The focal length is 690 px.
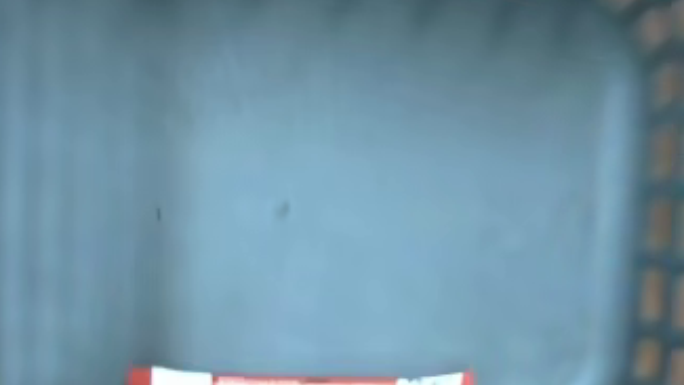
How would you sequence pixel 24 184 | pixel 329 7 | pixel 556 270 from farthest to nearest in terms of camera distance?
1. pixel 556 270
2. pixel 329 7
3. pixel 24 184

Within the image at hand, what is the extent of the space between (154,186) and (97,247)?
0.111 feet

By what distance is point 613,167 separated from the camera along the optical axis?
33.6cm

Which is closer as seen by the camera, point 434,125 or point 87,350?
point 87,350

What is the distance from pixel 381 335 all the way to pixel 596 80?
16.6 cm

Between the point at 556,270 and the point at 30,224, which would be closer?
the point at 30,224

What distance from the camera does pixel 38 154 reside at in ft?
0.937

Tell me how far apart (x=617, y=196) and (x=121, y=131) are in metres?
0.235

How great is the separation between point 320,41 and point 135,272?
0.128 m

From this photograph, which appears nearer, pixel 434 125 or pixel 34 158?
pixel 34 158

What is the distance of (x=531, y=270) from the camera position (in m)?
0.330

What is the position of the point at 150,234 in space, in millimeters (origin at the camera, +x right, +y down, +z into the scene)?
(-79, 18, 294)

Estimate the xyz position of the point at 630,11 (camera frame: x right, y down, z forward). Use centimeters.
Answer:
(13.9, -8.7, 32.2)

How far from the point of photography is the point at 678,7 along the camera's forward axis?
299 millimetres

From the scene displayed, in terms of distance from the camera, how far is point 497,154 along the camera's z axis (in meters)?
0.327

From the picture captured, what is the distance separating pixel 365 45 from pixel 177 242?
4.72 inches

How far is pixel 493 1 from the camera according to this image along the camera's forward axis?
0.323 m

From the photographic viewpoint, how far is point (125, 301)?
11.51 inches

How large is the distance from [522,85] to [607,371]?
150 millimetres

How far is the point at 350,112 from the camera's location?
1.024 feet

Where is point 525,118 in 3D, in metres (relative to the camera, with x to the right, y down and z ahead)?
(0.090, -0.036, 0.329)

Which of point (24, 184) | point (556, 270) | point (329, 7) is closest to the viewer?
point (24, 184)

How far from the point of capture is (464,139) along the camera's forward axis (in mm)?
323
